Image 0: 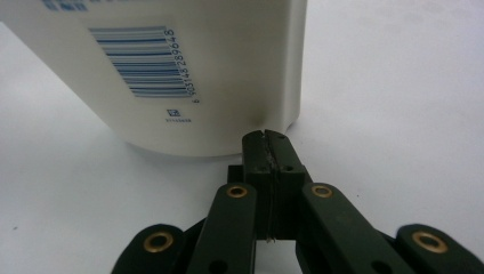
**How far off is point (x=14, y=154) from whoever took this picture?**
Around 139 mm.

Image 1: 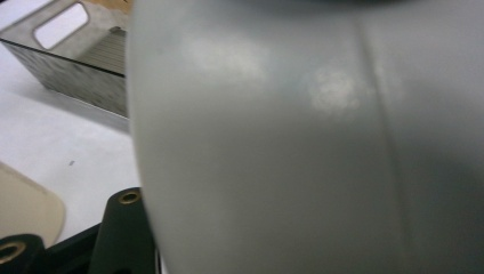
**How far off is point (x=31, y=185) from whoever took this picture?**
Around 200 mm.

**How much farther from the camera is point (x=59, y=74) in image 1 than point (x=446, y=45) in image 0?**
126 mm.

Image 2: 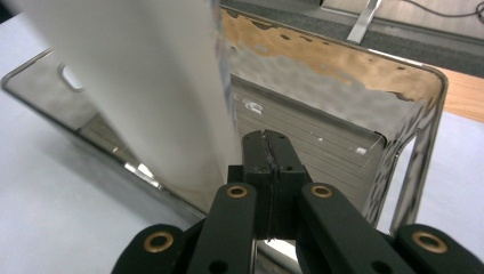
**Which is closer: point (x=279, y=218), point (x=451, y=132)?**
Point (x=279, y=218).

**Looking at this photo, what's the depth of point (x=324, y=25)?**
Around 1349 mm.

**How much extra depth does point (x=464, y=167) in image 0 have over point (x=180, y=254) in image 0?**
Around 63 mm.

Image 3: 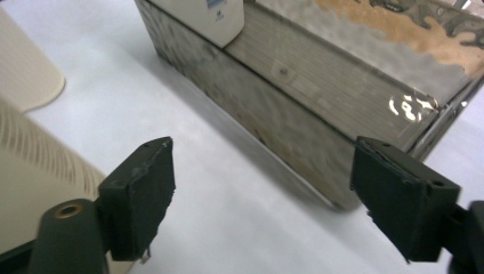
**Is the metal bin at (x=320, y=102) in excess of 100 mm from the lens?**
Yes.

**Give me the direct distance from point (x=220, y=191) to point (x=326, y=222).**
Around 81 mm.

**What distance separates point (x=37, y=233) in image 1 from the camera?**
Around 198 mm.

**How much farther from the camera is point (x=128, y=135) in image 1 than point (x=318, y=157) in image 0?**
158 mm.

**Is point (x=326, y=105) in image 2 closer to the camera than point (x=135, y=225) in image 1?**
No.

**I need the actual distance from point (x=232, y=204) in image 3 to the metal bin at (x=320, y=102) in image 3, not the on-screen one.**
Around 126 mm.

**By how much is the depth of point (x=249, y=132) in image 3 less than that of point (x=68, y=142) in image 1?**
60 mm.

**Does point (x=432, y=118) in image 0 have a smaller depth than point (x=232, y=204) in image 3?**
Yes.

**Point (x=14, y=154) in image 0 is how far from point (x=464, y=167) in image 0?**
Around 234 mm.

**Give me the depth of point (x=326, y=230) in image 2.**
Around 56 mm.

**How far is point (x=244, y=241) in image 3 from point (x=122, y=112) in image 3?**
Around 166 mm.

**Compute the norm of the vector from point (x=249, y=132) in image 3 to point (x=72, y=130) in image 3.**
Around 166 mm.

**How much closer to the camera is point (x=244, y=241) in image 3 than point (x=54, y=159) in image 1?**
91 mm.

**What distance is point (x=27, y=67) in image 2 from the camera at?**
Around 183 mm.

